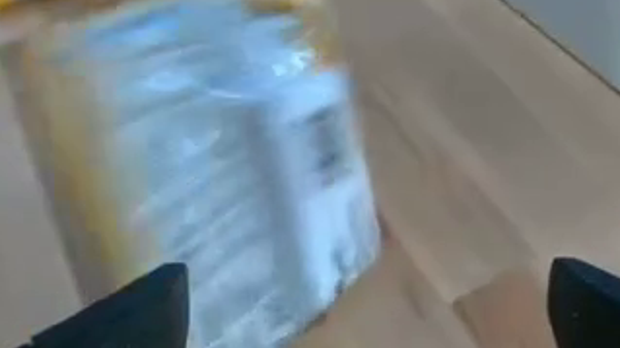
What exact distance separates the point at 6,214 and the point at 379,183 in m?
0.17

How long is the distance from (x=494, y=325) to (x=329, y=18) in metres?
0.19

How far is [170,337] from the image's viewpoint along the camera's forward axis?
9.4cm

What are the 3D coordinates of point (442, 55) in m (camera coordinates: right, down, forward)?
(0.069, -0.062, 0.328)

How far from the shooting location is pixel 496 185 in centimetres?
28.4

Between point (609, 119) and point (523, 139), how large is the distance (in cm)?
4.3

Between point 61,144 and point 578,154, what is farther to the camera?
point 61,144

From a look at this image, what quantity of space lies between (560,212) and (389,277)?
8.1cm

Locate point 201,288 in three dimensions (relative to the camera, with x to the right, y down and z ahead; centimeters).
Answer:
(-3.4, 3.5, 19.6)

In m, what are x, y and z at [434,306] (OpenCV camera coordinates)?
(0.051, 0.054, 0.256)

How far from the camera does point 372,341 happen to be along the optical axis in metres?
0.25

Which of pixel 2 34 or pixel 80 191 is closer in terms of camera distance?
pixel 80 191

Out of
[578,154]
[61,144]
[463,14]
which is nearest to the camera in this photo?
[578,154]

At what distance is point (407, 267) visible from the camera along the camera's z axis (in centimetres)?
26.6

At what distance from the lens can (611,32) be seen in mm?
286

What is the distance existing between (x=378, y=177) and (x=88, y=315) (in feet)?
0.71

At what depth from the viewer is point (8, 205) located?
0.974ft

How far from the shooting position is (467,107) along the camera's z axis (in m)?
0.31

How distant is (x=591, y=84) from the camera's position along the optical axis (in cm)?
31.1

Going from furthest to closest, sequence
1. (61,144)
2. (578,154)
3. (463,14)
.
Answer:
(463,14) > (61,144) > (578,154)

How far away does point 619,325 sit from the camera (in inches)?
3.31

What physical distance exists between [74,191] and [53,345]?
0.786 ft

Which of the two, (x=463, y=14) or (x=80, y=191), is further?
(x=463, y=14)
